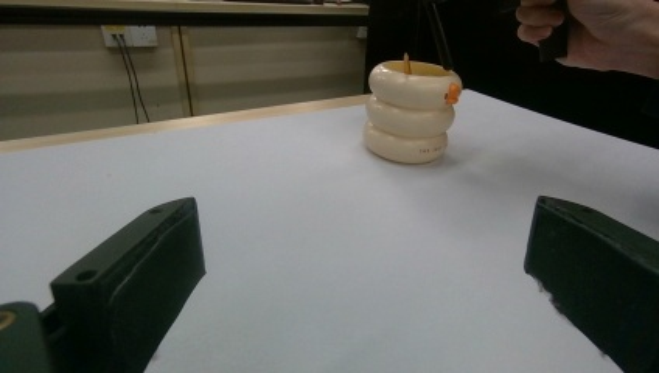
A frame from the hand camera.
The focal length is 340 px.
**The cream holder at [411, 112] width, in centimeters? Round it. Tell me briefly.**
Roughly 9 cm.

**What depth does the camera see the cream holder at [411, 112] at, in centimeters? Round it. Tell me briefly.**
That's 36 cm.

